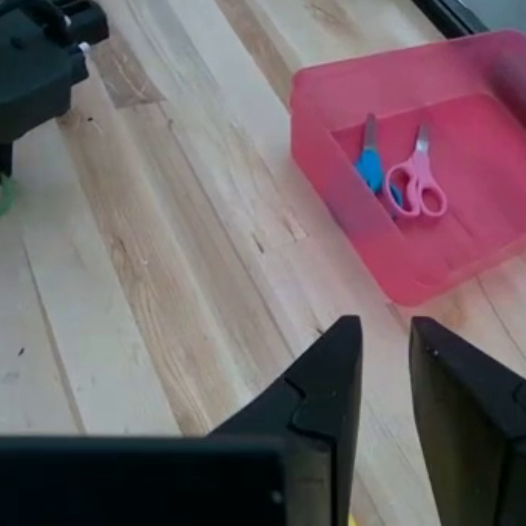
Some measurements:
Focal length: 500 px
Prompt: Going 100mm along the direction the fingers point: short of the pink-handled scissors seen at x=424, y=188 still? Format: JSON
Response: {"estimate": true}

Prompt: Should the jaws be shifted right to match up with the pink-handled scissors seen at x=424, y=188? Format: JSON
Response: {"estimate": true}

